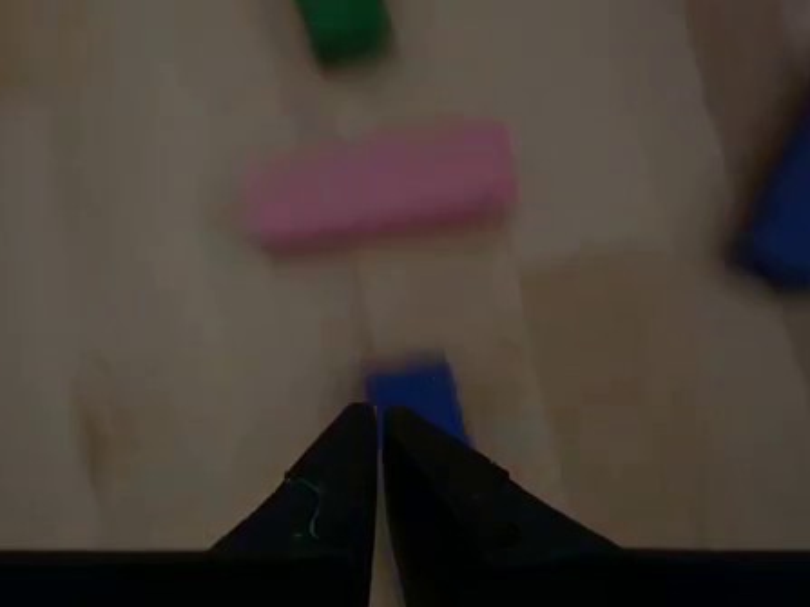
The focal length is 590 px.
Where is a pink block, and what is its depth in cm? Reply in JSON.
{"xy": [377, 185], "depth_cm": 17.0}
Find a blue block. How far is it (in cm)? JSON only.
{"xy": [419, 394], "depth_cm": 15.7}
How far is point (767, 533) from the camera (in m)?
0.162
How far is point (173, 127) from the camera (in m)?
0.181
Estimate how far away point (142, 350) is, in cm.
17.6
